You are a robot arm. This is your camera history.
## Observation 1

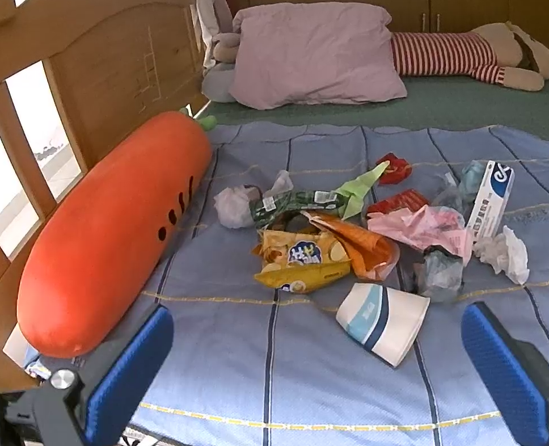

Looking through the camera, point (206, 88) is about 104.4 cm away.
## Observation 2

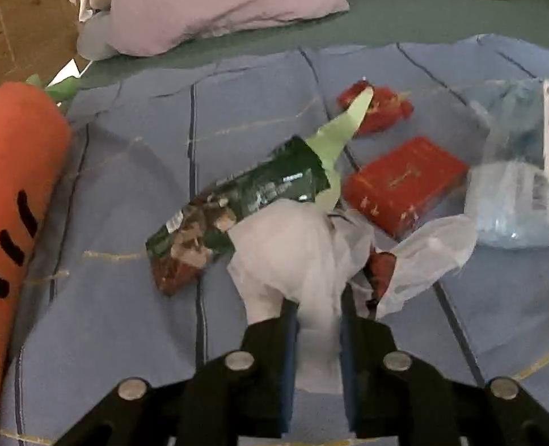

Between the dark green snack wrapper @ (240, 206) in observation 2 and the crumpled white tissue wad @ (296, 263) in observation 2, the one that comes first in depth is the crumpled white tissue wad.
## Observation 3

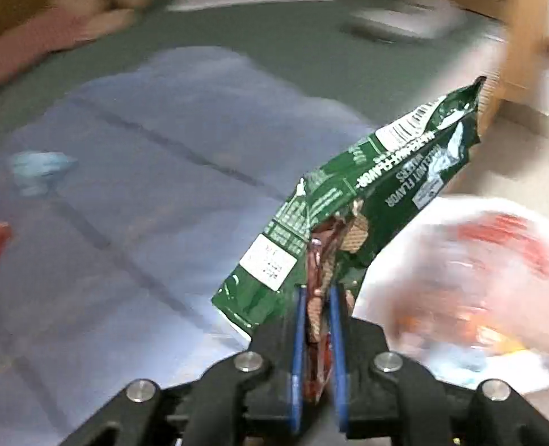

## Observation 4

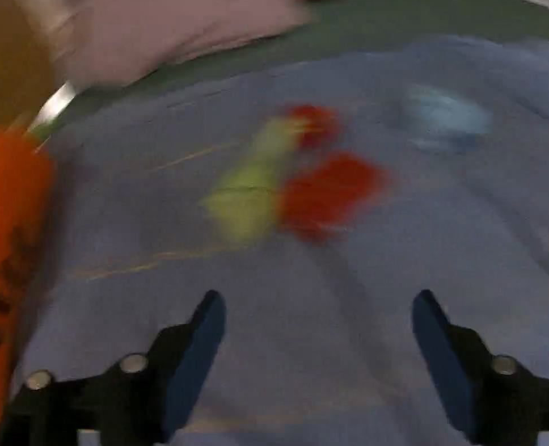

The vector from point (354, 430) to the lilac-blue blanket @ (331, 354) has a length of 5.6 cm.
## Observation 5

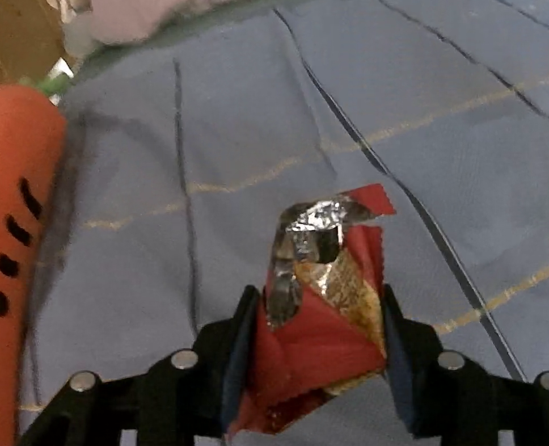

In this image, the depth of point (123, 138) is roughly 37.3 cm.
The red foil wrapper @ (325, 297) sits 10.4 cm from the camera.
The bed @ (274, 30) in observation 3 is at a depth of 75.3 cm.
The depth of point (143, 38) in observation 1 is 73.0 cm.
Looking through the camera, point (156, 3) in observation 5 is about 56.2 cm away.
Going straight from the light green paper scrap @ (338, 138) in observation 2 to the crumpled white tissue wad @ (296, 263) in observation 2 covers 17.3 cm.
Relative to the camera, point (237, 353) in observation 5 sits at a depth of 9.0 cm.
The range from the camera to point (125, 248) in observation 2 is 28.5 cm.
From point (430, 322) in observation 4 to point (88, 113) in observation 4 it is 70.8 cm.
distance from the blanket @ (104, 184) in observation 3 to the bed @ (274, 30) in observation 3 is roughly 57.1 cm
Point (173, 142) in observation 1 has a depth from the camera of 54.9 cm.
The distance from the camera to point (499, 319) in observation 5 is 15.9 cm.
